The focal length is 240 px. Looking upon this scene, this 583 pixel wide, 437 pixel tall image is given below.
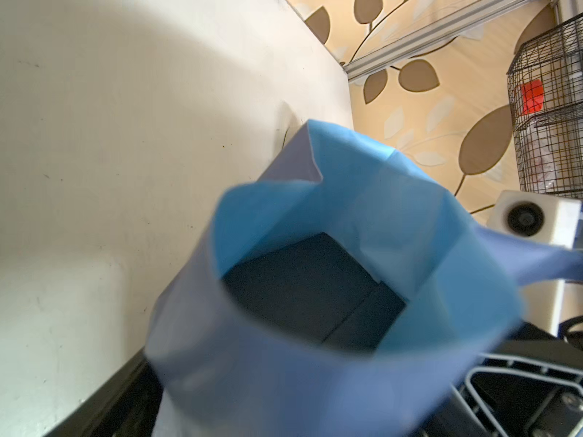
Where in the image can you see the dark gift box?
(310, 291)

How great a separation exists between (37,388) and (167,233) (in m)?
0.107

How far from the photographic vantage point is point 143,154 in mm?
178

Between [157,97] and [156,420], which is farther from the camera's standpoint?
[157,97]

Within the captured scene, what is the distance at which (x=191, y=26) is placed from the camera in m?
0.230

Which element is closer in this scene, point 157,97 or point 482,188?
point 157,97

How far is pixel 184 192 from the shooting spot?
0.673 ft

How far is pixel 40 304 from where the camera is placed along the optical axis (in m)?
0.123

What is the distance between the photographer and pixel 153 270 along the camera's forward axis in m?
0.176

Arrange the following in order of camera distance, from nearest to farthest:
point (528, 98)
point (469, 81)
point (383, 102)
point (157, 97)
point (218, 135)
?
point (157, 97) < point (218, 135) < point (528, 98) < point (469, 81) < point (383, 102)

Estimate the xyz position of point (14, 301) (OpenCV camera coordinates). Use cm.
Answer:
(-14.3, 4.0, 11.4)

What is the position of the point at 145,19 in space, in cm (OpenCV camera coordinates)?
(-12.0, -15.3, 19.1)

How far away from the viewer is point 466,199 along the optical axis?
61.4 centimetres

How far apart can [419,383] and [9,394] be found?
0.603 feet

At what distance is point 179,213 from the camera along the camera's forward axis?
0.199m

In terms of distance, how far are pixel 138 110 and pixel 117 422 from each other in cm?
18.7

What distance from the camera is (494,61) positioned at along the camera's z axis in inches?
22.34

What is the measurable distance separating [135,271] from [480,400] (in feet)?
0.753
